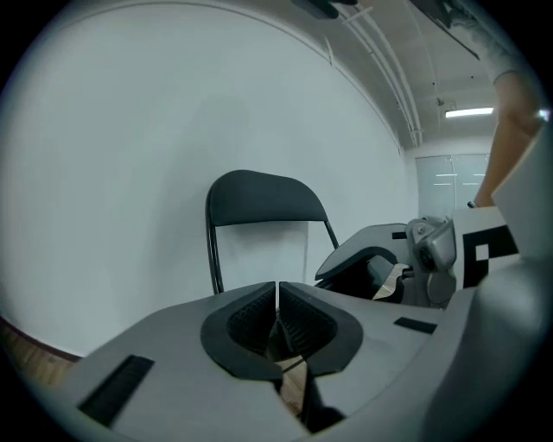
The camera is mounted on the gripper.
The spot at pixel (336, 112) and the backrest at (258, 199): which of them is farther from the lens? spot at pixel (336, 112)
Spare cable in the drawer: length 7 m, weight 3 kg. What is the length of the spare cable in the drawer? 7 m
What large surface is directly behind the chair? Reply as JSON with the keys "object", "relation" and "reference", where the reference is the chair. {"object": "white wall", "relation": "behind", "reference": "chair"}
Quick one: the spot at pixel (185, 248) or the spot at pixel (298, 137), which is farther out from the camera? spot at pixel (298, 137)
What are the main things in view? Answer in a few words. Folding chair, gripper, white wall, arm, ceiling light
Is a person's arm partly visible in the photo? Yes, part of an arm can be seen on the right side.
